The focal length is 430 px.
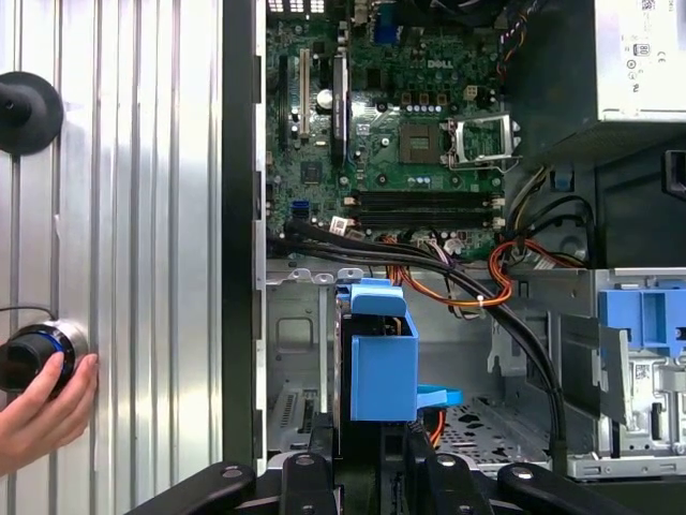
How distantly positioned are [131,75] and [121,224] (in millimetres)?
155

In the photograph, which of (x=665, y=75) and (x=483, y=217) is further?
(x=483, y=217)

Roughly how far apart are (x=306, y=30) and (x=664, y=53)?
0.308 meters

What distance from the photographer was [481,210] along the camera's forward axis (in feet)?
1.411

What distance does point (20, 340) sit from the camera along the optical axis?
14.95 inches

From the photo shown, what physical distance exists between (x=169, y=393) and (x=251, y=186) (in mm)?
268

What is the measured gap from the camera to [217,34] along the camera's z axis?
44.0 centimetres

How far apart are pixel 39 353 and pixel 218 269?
0.174 meters

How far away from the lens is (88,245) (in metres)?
0.426

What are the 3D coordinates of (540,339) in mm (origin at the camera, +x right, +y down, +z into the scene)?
(166, 65, 354)

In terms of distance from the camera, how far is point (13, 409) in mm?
362

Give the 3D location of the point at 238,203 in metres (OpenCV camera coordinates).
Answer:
(-0.066, -0.037, 0.265)

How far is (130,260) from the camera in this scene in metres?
0.428

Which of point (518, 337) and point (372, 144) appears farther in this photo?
point (372, 144)

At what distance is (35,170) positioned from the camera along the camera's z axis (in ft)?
1.395

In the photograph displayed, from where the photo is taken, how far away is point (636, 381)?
11.31 inches
